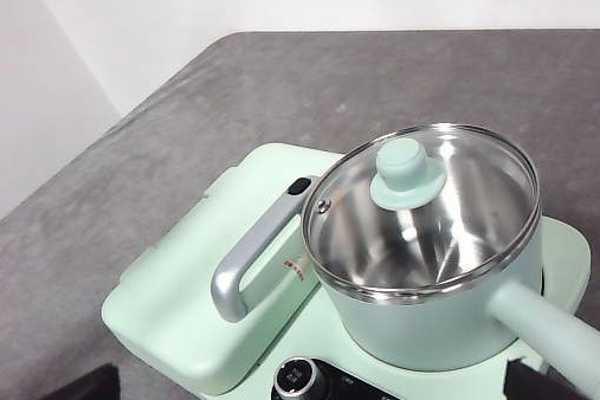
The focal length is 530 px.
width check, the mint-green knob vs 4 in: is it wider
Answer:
No.
